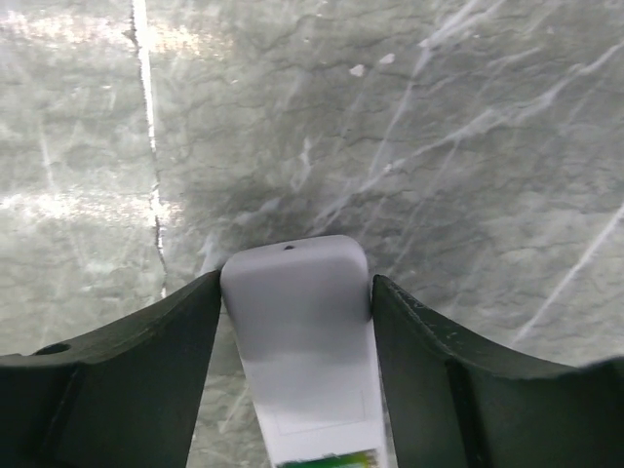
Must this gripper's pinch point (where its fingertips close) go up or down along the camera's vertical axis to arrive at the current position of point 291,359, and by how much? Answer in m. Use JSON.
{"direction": "down", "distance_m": 0.029}

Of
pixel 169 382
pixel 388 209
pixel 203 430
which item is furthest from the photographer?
pixel 203 430

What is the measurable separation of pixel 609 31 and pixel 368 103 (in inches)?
3.38

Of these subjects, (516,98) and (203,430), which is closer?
(516,98)

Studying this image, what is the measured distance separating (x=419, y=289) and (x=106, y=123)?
0.134 metres

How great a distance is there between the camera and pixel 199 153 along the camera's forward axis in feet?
0.438

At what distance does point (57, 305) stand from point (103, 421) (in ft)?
0.349

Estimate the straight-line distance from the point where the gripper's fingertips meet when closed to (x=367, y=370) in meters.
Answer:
0.045

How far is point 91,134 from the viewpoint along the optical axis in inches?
5.04

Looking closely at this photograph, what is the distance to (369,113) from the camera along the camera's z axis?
133 mm

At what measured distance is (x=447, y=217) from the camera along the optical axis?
15.1 centimetres

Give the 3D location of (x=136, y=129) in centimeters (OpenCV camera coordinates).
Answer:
(-5.9, -3.6, 12.9)

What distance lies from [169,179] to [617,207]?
178 mm

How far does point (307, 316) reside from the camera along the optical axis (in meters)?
0.138

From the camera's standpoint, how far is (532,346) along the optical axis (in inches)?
7.07

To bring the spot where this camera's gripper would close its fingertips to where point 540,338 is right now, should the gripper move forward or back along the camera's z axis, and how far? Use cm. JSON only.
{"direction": "forward", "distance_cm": 2.9}

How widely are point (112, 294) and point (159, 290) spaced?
19 millimetres

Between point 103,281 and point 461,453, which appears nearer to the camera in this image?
point 461,453

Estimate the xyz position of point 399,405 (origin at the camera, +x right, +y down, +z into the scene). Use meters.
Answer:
(0.024, 0.046, 0.103)

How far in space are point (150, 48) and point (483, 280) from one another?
0.154 m

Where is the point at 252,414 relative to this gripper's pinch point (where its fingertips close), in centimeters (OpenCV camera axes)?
(-2.2, 6.7, 3.2)

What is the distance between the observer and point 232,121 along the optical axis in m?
0.130

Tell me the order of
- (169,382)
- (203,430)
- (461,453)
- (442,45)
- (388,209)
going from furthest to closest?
(203,430), (388,209), (442,45), (169,382), (461,453)

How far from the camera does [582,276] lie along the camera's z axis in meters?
0.167

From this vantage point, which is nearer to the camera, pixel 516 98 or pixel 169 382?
pixel 169 382

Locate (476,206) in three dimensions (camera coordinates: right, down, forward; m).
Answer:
(0.065, -0.012, 0.150)

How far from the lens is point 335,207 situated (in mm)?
145
